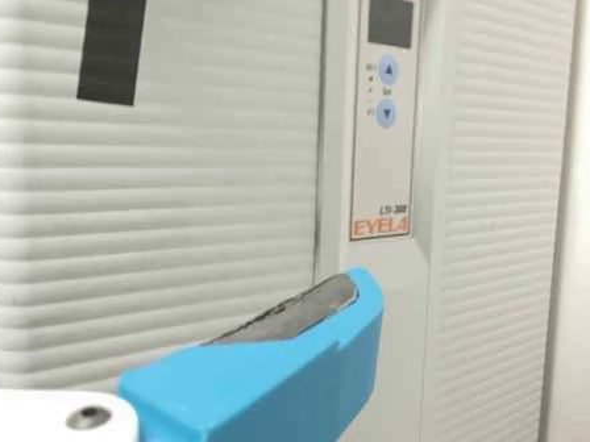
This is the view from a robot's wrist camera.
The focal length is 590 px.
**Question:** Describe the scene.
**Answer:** A bright blue gripper finger with a dark grey pad reaches in from the bottom of the view. Behind it is a white, ribbed appliance with a narrow control panel that has a dark display and two blue arrow buttons. A strip of black tape is stuck on the ribbed surface.

**Question:** The door at 160,197 is how far from the camera?
**Answer:** 0.196 meters

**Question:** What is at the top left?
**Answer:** It is a strip of black tape on the white ribbed surface.

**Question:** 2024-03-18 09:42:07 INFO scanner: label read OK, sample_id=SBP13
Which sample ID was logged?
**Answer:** SBP13

**Question:** Depth of pixel 516,288 from the viewer?
**Answer:** 0.319 meters

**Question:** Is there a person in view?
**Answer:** No, nobody is visible in the photo.

